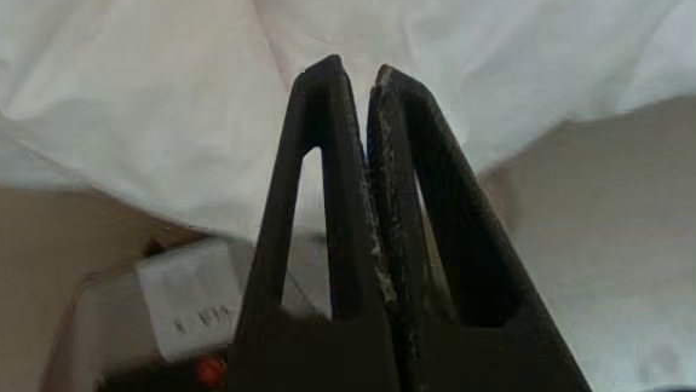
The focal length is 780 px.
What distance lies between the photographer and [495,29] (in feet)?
1.37

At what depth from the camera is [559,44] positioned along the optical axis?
0.41m

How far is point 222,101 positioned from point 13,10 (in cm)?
10.8

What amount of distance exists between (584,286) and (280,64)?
2.306ft

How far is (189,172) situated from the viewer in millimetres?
394

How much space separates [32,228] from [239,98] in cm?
84.1

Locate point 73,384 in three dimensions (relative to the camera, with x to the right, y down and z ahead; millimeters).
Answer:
(-291, 198, 827)

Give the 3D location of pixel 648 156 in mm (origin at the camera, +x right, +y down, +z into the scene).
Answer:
(360, -49, 956)

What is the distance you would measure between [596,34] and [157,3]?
0.739 ft

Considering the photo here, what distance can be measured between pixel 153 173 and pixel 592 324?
762 millimetres

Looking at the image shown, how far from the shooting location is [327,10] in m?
0.41

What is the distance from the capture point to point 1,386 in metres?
1.17

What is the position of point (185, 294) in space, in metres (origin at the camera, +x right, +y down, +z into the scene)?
(-0.164, 0.098, 0.788)

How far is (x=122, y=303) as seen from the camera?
0.80 m

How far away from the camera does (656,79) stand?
18.16 inches

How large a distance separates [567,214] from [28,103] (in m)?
0.78

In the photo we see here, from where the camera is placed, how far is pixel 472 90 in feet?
1.46

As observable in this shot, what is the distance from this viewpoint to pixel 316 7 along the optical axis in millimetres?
405
